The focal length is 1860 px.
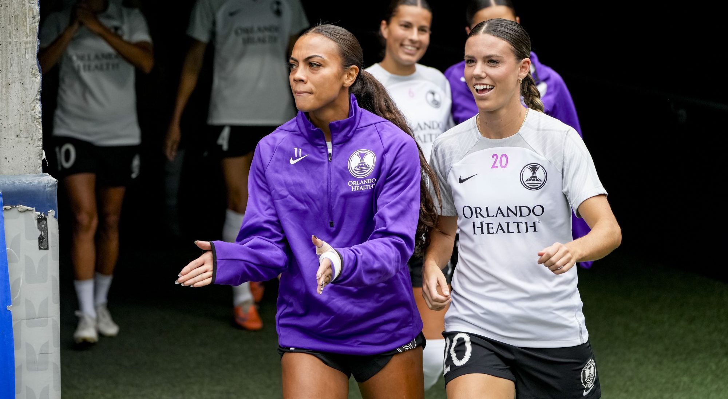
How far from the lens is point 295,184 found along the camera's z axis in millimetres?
5477

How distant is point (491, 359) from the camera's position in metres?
5.54

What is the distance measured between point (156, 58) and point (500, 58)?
32.4ft

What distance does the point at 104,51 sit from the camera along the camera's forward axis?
1066cm

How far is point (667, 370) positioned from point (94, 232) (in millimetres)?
3221

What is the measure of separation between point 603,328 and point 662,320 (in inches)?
22.5

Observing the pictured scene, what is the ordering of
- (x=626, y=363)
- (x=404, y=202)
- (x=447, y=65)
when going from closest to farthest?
1. (x=404, y=202)
2. (x=626, y=363)
3. (x=447, y=65)

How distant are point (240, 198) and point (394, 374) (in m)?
5.70

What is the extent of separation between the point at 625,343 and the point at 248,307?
2.25 metres

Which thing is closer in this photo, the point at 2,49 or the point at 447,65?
the point at 2,49

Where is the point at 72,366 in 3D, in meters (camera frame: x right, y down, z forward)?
(-1.52, 0.87, 9.71)

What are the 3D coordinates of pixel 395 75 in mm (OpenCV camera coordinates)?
(142, -562, 8422)

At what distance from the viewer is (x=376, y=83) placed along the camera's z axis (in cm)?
605

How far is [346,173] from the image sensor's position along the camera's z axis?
542 cm

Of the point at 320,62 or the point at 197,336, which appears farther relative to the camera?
the point at 197,336

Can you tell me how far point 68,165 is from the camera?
33.4ft

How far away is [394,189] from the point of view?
5.37m

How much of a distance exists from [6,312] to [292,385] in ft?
3.24

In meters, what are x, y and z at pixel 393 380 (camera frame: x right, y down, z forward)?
(0.09, 0.54, 5.54)

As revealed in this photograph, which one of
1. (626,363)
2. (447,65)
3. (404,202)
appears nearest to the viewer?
(404,202)

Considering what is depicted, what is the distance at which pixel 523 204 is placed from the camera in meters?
5.55

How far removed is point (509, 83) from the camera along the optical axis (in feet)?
18.5

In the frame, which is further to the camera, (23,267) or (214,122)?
(214,122)
